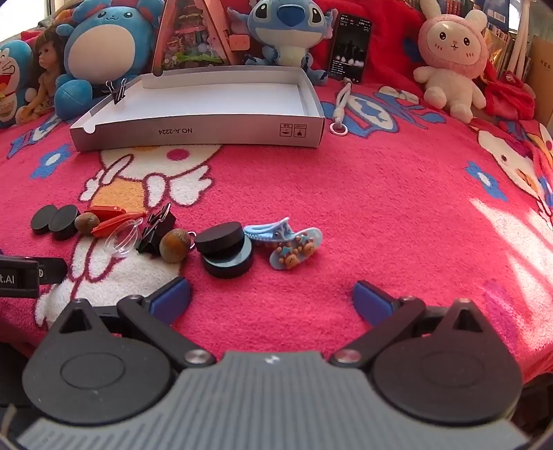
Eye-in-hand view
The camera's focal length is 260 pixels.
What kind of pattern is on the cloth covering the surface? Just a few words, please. Large flowers on red
Could you estimate how far the box at <207, 130> is from the camera, in inches? Answer in JSON. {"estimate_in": 9.7}
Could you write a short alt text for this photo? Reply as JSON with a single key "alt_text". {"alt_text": "A gripper reaches toward a row of small objects on a red patterned cloth, with a shallow white-lined tray and plush toys behind them."}
How far from the camera would you say point <252, 302> is, in inches? Answer in JSON. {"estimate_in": 5.8}
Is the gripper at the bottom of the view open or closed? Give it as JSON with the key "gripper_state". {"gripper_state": "open"}
